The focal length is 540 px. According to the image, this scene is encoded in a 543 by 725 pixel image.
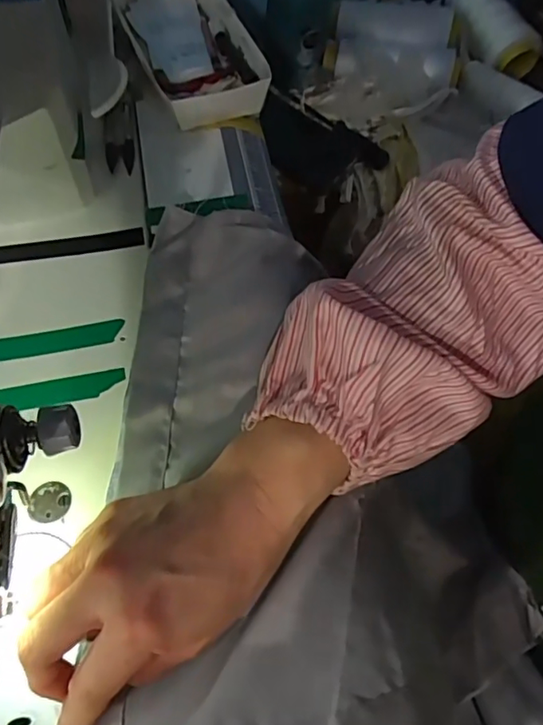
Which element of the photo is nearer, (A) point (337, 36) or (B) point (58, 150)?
(B) point (58, 150)

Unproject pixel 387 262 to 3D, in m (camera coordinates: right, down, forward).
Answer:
(0.065, -0.056, 0.301)

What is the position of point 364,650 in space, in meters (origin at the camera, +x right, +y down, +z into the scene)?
(0.045, 0.140, 0.269)

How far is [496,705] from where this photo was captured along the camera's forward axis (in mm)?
379

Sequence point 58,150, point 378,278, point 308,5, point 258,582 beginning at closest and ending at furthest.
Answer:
point 258,582 → point 378,278 → point 58,150 → point 308,5

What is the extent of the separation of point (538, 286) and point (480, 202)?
0.175 feet

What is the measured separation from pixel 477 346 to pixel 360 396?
3.02 inches

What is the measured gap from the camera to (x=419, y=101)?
70.6 centimetres

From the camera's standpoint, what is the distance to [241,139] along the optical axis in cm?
46.3

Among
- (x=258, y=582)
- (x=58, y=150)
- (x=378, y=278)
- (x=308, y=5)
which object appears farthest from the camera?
(x=308, y=5)

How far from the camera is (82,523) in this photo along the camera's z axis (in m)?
0.301

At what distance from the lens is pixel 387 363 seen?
255 mm

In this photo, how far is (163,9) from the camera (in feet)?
1.692

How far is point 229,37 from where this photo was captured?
0.499 m

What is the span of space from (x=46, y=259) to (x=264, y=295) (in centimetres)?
16.1

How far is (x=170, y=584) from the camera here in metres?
0.231

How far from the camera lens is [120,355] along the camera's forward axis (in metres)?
0.353

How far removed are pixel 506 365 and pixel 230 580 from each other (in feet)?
0.607

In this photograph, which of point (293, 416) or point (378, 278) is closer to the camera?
point (293, 416)

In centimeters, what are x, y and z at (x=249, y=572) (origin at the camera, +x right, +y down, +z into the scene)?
(-1.0, 9.6, 25.0)

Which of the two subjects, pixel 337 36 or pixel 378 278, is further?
pixel 337 36

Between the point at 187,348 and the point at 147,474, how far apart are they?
0.083 metres

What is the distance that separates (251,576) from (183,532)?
0.123ft
